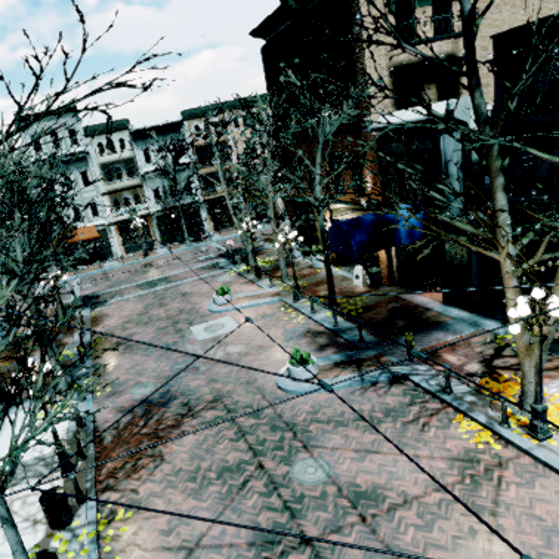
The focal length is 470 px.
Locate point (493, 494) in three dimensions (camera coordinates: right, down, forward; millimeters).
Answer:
(4420, 4587, 10478)

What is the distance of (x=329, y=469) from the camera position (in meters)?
11.8

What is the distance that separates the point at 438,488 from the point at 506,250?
540cm

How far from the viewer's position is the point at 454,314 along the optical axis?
1933cm

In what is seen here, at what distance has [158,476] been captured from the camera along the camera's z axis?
12.3m

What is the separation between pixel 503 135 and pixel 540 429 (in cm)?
1001

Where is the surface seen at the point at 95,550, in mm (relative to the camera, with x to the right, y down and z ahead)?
(-4150, 6117, 9875)

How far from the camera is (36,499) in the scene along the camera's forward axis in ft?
38.7

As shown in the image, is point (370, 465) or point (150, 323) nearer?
point (370, 465)

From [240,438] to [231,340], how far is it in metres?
7.38

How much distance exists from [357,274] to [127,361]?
1189cm

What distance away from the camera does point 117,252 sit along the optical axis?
44.4 m

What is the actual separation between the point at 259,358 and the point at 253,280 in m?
10.6

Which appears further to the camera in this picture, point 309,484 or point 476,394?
point 476,394

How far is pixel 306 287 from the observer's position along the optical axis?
25639mm

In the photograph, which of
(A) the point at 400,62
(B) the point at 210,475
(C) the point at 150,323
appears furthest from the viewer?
(C) the point at 150,323

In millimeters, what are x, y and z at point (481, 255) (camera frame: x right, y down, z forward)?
(7096, -795, 18263)

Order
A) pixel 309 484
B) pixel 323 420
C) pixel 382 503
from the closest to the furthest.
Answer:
1. pixel 382 503
2. pixel 309 484
3. pixel 323 420

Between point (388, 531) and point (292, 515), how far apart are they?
205 centimetres

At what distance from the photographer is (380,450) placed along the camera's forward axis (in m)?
12.3

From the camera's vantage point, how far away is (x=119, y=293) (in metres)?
31.8

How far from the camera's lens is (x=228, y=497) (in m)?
11.3
